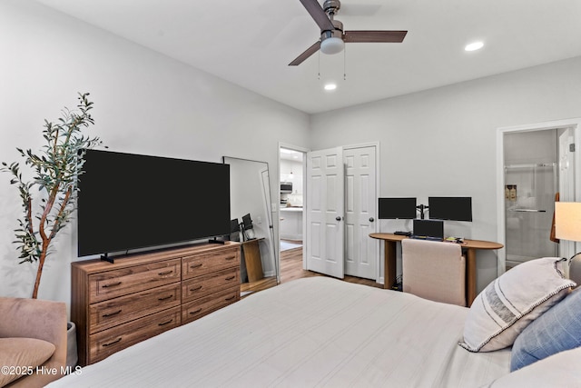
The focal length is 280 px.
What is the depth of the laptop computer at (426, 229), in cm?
352.0
